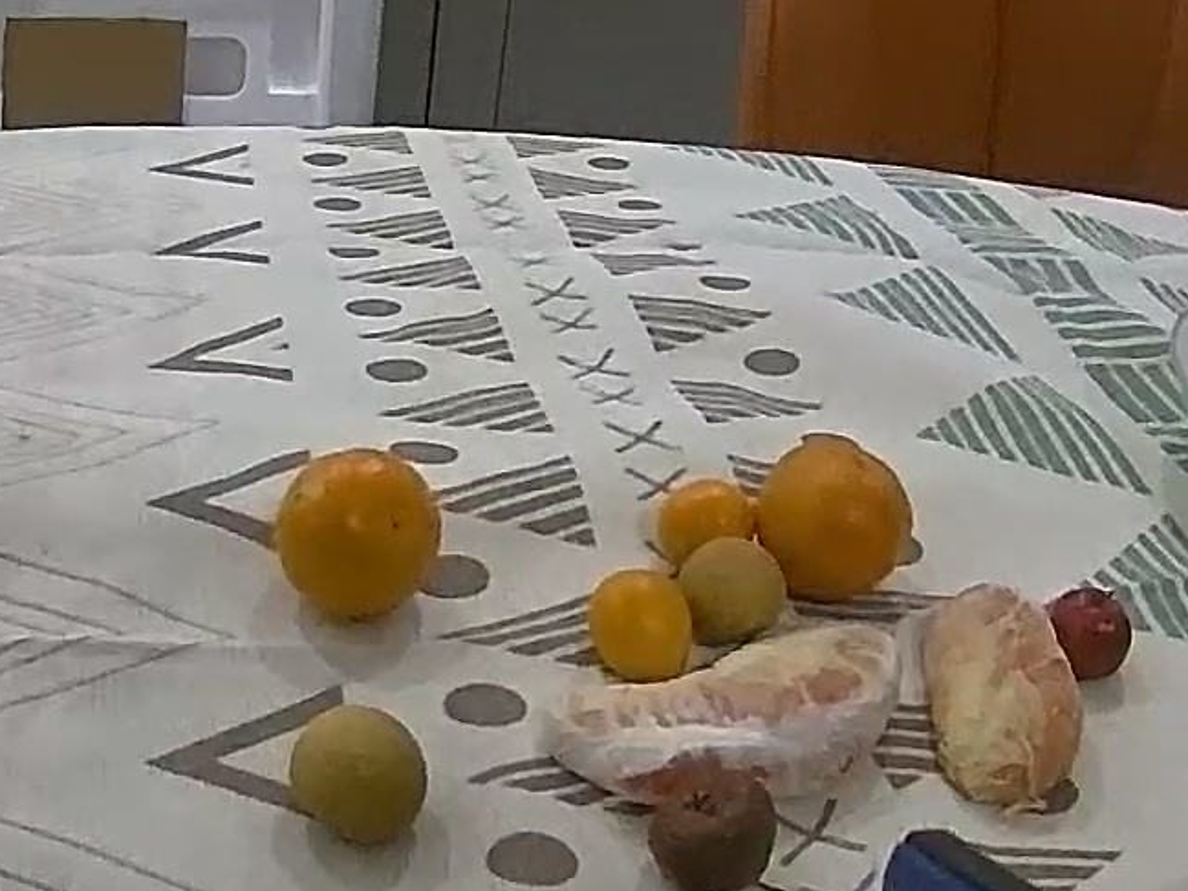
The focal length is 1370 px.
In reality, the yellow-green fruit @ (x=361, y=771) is 2.8 cm wide.
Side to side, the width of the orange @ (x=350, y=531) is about 3.8 cm.
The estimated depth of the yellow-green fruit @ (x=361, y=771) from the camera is 26.2 cm.
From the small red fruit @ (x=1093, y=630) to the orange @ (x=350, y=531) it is 19.1 cm.
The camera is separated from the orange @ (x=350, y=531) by 31.3 cm.
